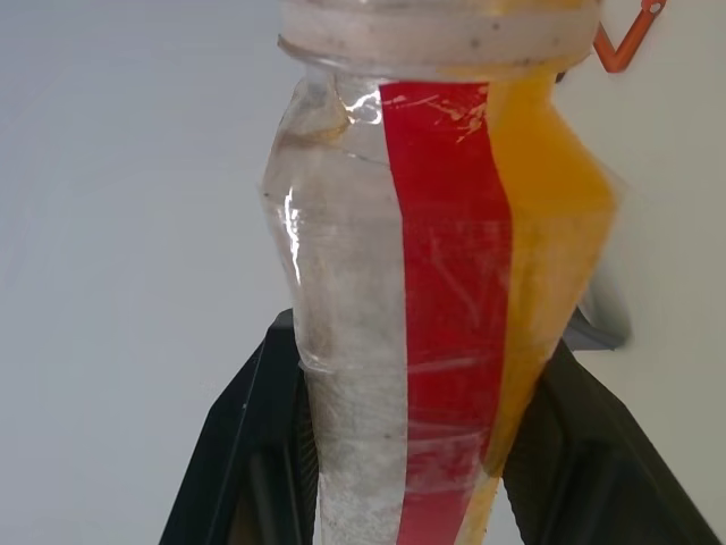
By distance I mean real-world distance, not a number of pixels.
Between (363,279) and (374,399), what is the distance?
1.8cm

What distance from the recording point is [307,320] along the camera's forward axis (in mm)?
65

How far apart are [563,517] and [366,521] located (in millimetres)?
33

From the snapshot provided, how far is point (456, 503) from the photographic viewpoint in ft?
0.243

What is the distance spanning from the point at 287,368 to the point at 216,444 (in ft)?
0.047

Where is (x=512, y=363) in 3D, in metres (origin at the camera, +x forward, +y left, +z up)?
(0.062, -0.020, -0.013)

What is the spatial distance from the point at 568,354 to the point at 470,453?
21mm

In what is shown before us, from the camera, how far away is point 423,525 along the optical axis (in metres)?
0.077

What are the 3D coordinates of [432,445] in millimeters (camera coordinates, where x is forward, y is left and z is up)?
(67, -10, -26)

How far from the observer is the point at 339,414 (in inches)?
2.74

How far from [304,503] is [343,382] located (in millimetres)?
21

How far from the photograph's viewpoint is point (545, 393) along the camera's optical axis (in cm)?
6.3

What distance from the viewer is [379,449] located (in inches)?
2.73

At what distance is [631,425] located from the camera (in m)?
0.063

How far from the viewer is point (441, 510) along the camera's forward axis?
0.245ft

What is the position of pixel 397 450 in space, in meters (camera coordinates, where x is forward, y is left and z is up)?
(0.068, -0.005, -0.027)

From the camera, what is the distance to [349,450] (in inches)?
2.84

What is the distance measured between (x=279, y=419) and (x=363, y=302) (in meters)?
0.020
